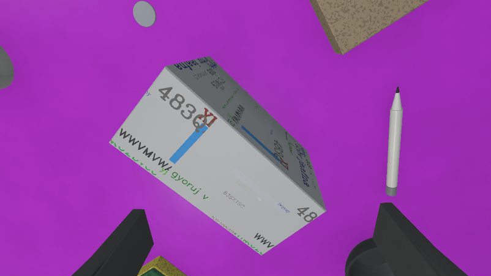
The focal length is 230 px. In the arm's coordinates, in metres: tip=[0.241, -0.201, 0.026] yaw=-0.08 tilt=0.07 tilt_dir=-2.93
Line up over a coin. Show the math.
Coin: pixel (144, 13)
Spot straight below the gripper: (265, 179)
Gap right in the picture ≈ -0.103 m
Gap up in the picture ≈ 0.105 m
Picture right, in the arm's axes = (cos(yaw), sin(yaw)) = (cos(-0.08), sin(-0.08)) = (0.997, -0.080)
Picture up, in the arm's axes = (-sin(yaw), cos(yaw)) = (0.080, 0.997)
Move = gap right · picture right + gap up · picture up = -0.103 · (0.997, -0.080) + 0.105 · (0.080, 0.997) = (-0.094, 0.113) m
New position = tip + move = (0.241, -0.201) + (-0.094, 0.113) = (0.147, -0.088) m
Distance to move = √((-0.094)² + 0.113²) = 0.147 m
Already lined up (within 0.02 m)? 0.147 ≥ 0.02, so no
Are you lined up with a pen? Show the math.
Pen: pixel (394, 144)
Spot straight below the gripper: (265, 179)
Gap right in the picture ≈ 0.122 m
Gap up in the picture ≈ -0.013 m (measured in the arm's xy plane; from this camera angle, the point appears above the landing spot)
Picture right, in the arm's axes = (cos(yaw), sin(yaw)) = (cos(-0.08), sin(-0.08)) = (0.997, -0.080)
Picture up, in the arm's axes = (-sin(yaw), cos(yaw)) = (0.080, 0.997)
Move = gap right · picture right + gap up · picture up = 0.122 · (0.997, -0.080) + (-0.013) · (0.080, 0.997) = (0.121, -0.023) m
New position = tip + move = (0.241, -0.201) + (0.121, -0.023) = (0.362, -0.224) m
Distance to move = √(0.121² + (-0.023)²) = 0.123 m
Lined up (within 0.02 m)? 0.123 ≥ 0.02, so no
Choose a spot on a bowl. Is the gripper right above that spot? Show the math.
Bowl: pixel (370, 271)
Spot straight below the gripper: (265, 179)
Gap right in the picture ≈ 0.131 m
Gap up in the picture ≈ -0.195 m
Picture right, in the arm's axes = (cos(yaw), sin(yaw)) = (cos(-0.08), sin(-0.08)) = (0.997, -0.080)
Picture up, in the arm's axes = (-sin(yaw), cos(yaw)) = (0.080, 0.997)
Move = gap right · picture right + gap up · picture up = 0.131 · (0.997, -0.080) + (-0.195) · (0.080, 0.997) = (0.115, -0.205) m
New position = tip + move = (0.241, -0.201) + (0.115, -0.205) = (0.356, -0.406) m
Distance to move = √(0.115² + (-0.205)²) = 0.235 m
Lined up (within 0.02 m)? 0.235 ≥ 0.02, so no
